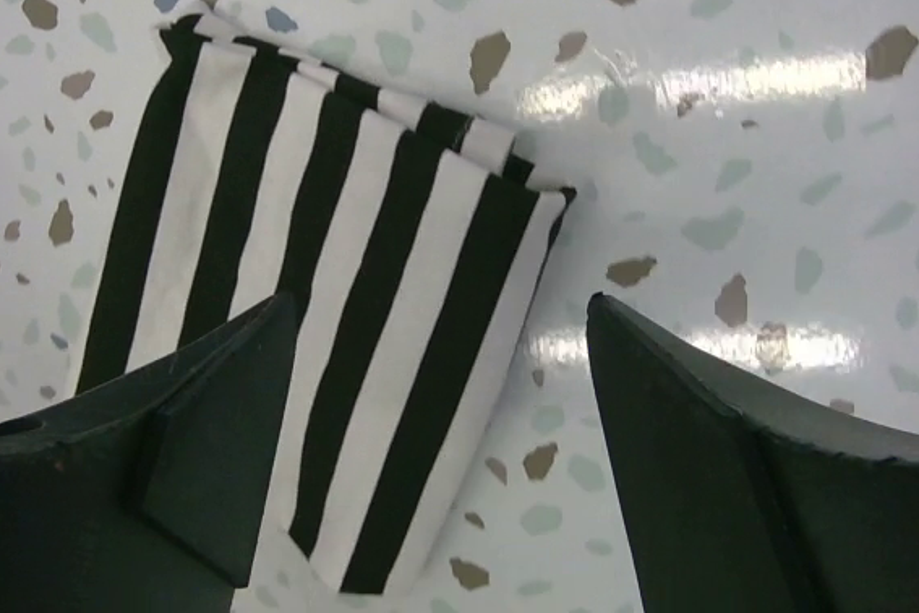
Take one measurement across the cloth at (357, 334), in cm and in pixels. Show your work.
Actual size ≈ 17.5 cm
Endpoints: (111, 237), (499, 390)
Size in the image = √((499 − 111)² + (390 − 237)²) = 417 px
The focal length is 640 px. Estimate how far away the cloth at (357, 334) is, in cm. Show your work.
Depth = focal length × actual size ÷ size in the image = 640 × 17.5 ÷ 417 = 26.9 cm
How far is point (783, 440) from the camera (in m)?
0.065
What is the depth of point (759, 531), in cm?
6.8
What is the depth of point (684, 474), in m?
0.089
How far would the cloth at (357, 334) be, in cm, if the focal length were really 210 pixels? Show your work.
Depth = focal length × actual size ÷ size in the image = 210 × 17.5 ÷ 417 = 8.8 cm
